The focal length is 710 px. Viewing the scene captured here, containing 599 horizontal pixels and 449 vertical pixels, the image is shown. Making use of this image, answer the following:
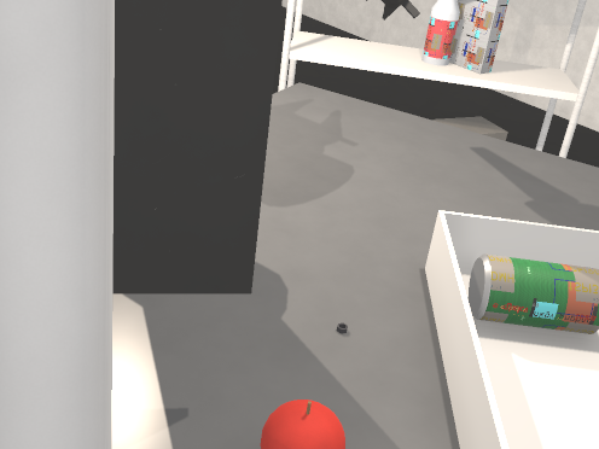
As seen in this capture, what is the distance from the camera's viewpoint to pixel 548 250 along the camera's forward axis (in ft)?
2.557

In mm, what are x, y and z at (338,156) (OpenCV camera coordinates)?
(59, -102, 1059)

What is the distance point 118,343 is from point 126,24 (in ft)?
0.998

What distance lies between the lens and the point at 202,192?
1.649 ft

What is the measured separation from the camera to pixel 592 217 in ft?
3.199

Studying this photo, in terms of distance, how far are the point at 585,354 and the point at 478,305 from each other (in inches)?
4.39

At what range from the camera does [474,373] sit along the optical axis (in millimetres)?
555

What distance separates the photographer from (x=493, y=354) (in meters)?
0.676

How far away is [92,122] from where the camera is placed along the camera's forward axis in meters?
0.205

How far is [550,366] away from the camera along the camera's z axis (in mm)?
670

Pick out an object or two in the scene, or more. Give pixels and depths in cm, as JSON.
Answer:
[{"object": "can", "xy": [539, 293], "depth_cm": 68.4}]

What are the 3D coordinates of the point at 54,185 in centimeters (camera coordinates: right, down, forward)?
(-6.9, -1.1, 20.1)

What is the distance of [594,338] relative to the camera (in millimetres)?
719
